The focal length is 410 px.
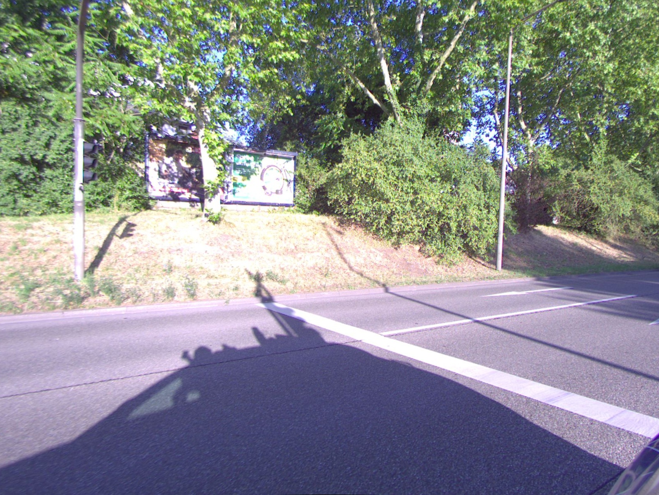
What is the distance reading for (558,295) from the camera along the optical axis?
1120 centimetres

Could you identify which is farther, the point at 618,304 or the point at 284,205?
the point at 284,205

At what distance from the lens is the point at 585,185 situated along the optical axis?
29.1 metres

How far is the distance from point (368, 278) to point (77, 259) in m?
7.56

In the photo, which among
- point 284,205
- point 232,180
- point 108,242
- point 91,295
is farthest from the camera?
point 284,205

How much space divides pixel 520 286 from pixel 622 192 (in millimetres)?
20741

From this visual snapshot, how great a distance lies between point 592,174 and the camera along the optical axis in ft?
93.6

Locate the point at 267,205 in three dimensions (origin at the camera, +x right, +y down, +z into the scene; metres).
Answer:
(-3.36, -2.20, 22.08)

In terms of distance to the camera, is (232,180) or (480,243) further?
(232,180)

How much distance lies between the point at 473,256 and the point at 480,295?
837 centimetres

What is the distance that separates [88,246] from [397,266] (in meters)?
10.2

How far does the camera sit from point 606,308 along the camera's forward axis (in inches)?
364

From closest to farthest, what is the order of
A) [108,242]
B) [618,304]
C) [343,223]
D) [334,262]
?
[618,304], [108,242], [334,262], [343,223]

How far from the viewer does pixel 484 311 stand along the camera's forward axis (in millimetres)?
8445

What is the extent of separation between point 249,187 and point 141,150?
532 cm

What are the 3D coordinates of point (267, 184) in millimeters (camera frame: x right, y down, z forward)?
(-3311, -3244, 21847)

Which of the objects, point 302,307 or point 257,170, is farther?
point 257,170

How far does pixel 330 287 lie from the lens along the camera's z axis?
1067cm

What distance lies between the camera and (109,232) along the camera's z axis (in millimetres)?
12055

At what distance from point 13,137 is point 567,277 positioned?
2144 centimetres

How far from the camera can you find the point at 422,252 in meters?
17.5

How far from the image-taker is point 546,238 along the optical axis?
25.4 meters

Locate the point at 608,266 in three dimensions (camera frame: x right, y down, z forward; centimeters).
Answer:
(1380, 91, 2024)
